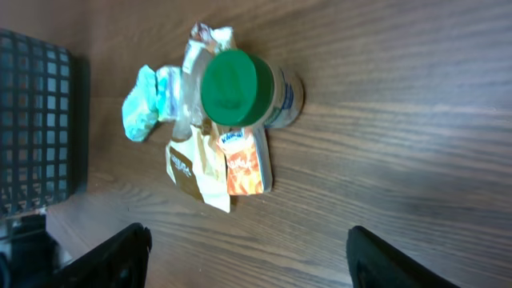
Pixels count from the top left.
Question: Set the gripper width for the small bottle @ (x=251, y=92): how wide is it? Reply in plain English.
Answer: About 0.057 m.

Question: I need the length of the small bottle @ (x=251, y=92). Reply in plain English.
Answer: My estimate is 0.097 m.

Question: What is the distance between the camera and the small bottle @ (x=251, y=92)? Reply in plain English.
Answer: Its depth is about 0.205 m.

